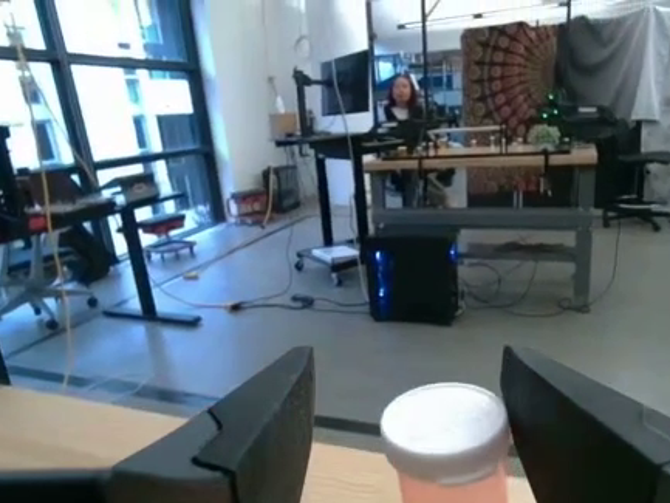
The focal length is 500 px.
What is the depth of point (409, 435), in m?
0.101
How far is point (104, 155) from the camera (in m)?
4.150
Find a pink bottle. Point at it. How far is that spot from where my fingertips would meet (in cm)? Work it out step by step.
Where the fingertips would meet: at (417, 363), depth ≈ 10.9 cm
Pink bottle: at (443, 423), depth ≈ 10.3 cm
Ahead = object depth − fingertip depth = 10.3 − 10.9 = -0.6 cm
Right of the fingertips ≈ 0.5 cm
Down from the fingertips ≈ 1.1 cm
Straight-line distance = √(ahead² + right² + down²) = √((-0.6)² + 0.5² + 1.1²) = 1.3 cm
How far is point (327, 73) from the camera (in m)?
3.254
